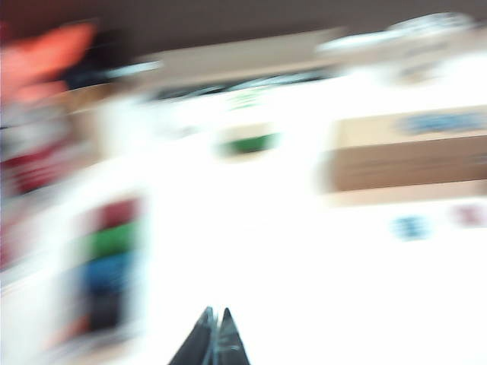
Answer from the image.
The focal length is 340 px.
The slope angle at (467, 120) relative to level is 2 deg.
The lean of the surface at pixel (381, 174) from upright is 2 deg.
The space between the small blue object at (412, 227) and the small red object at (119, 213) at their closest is 29.3 centimeters.
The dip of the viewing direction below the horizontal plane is 42 deg.
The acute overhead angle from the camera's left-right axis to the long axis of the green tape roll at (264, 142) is 5 deg.
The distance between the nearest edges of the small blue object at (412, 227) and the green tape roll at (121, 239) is 28.5 centimeters.
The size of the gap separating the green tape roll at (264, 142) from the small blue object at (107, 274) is 22.2 centimeters.
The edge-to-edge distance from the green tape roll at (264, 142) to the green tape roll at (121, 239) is 18.5 centimeters.
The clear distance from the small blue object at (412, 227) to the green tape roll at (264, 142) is 20.0 centimeters.
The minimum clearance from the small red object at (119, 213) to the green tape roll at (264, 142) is 15.5 centimeters.
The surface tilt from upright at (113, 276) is 64 deg.
